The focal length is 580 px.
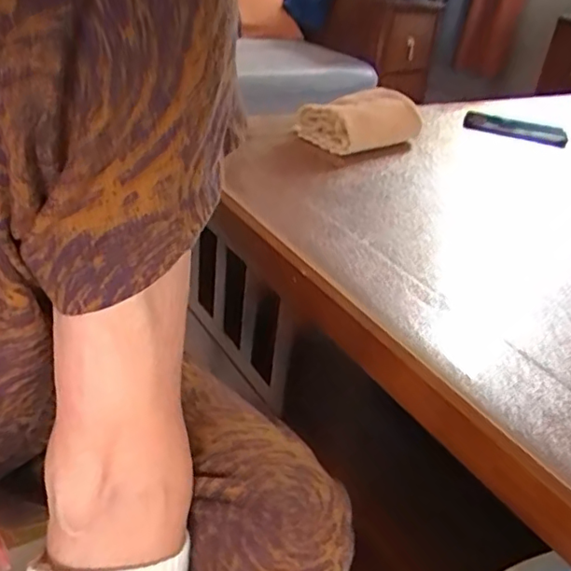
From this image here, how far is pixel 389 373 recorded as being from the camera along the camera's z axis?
0.388 metres

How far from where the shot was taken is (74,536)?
279 mm

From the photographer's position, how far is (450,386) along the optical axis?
355mm

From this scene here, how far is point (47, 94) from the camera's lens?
178 millimetres

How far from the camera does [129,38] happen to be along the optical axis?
0.185 meters

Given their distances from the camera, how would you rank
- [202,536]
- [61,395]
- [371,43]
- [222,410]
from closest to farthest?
[61,395] < [202,536] < [222,410] < [371,43]

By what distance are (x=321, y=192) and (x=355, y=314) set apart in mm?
210

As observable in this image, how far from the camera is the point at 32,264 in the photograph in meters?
0.232

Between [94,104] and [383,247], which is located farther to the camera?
[383,247]

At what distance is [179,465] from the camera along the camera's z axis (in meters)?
0.286

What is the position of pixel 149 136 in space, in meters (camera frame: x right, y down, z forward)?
(-0.049, -0.054, 0.211)

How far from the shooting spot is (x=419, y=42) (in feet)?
5.523

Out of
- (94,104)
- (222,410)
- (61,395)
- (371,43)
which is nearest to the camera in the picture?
(94,104)

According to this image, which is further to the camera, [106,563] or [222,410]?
[222,410]

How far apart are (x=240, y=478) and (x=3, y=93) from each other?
0.230m

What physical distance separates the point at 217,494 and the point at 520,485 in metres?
0.166

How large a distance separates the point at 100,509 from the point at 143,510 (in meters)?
0.022

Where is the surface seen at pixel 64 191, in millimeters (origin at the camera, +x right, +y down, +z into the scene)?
(-76, -32, 201)

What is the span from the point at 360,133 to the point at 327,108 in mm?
55

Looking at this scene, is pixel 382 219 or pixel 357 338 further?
pixel 382 219

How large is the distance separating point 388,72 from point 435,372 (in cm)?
148.7

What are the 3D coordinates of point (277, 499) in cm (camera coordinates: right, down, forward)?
(-0.4, 11.6, 31.6)

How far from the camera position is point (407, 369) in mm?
374
